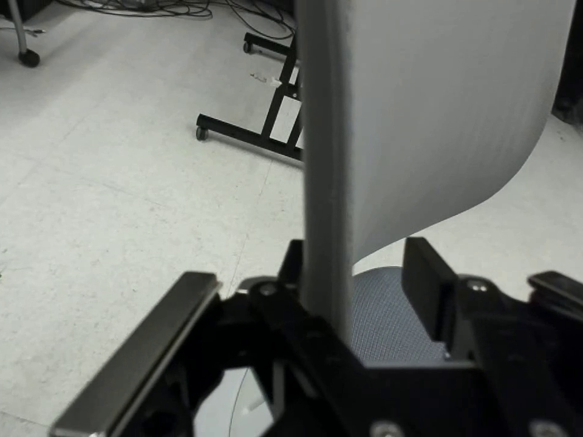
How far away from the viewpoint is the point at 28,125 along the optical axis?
129.4cm

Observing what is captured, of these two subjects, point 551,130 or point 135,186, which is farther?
point 551,130

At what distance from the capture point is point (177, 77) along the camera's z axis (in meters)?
1.677

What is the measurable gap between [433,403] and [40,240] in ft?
3.803

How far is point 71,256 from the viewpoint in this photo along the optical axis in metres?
1.054

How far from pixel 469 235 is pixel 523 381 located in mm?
1588

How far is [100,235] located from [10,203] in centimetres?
23.7

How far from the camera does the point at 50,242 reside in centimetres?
106.2

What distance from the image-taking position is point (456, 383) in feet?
0.291

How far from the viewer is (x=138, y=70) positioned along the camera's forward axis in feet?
5.379

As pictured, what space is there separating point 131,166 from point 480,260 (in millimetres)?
1156

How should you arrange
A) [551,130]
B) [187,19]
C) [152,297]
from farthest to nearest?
1. [551,130]
2. [187,19]
3. [152,297]

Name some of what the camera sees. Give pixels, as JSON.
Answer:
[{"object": "grey mesh seat", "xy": [390, 316]}]

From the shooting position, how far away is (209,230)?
123.2cm

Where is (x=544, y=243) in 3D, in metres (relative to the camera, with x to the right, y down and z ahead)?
(0.932, 0.091, 1.665)

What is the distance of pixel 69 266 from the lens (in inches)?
40.79

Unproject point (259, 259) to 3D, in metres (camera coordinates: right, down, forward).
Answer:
(-0.089, 0.112, 1.214)
